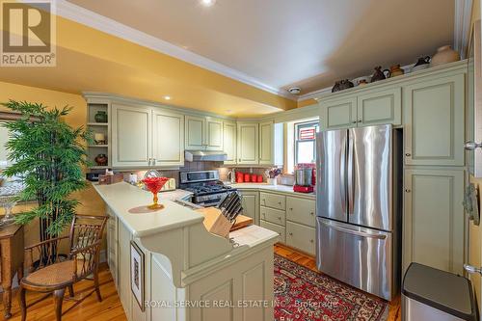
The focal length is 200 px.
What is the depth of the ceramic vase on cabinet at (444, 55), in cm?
187.1
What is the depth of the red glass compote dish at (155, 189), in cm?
106.5
